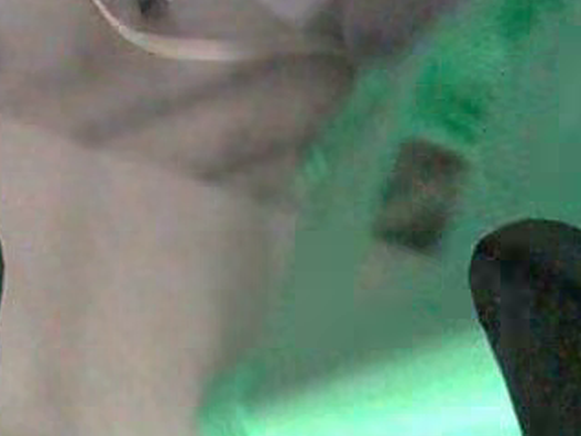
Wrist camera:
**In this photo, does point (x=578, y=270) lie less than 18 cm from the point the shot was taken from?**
Yes.

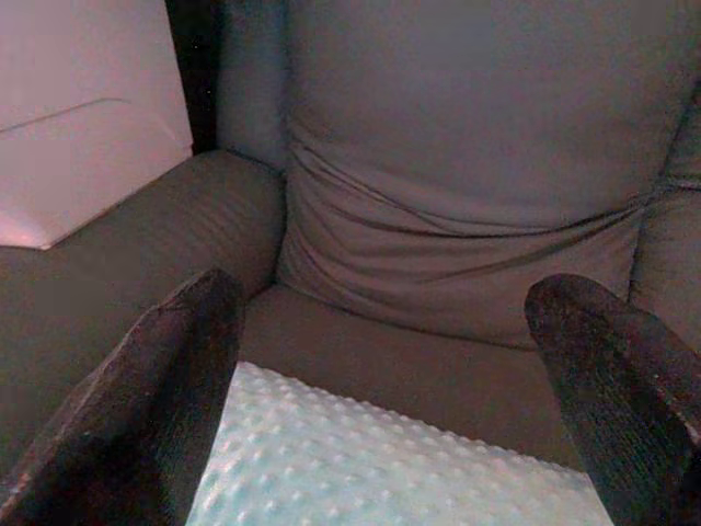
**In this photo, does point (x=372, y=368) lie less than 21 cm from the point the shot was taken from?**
No.

